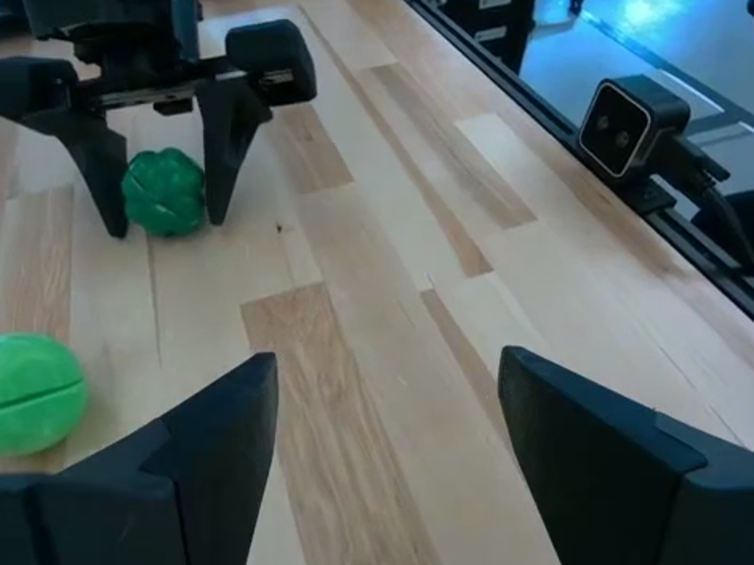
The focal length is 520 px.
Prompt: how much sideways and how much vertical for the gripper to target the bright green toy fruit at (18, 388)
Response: 13.6 centimetres left, then 5.3 centimetres down

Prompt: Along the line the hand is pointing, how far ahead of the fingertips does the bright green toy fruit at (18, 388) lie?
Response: 7.9 centimetres

